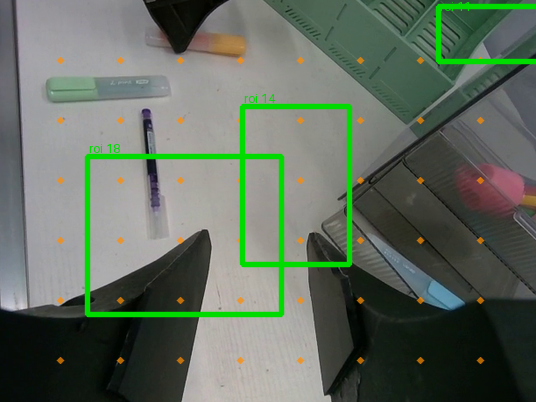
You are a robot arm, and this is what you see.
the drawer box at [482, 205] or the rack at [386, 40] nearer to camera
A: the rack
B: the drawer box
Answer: B
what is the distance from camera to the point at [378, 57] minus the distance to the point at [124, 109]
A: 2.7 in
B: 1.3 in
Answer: A
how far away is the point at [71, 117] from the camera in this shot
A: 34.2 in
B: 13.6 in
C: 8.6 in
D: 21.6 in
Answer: B
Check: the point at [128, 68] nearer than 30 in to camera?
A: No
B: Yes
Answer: B
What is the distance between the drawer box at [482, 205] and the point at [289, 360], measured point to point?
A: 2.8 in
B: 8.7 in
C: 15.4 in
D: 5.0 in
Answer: B
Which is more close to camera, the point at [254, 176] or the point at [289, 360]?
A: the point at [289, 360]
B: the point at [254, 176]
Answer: A
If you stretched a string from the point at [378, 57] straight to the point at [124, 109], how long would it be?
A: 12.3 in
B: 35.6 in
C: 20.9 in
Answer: A
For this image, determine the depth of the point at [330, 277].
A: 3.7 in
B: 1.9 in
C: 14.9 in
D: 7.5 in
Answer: A
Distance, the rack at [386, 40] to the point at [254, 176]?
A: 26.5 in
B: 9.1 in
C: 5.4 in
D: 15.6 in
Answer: B
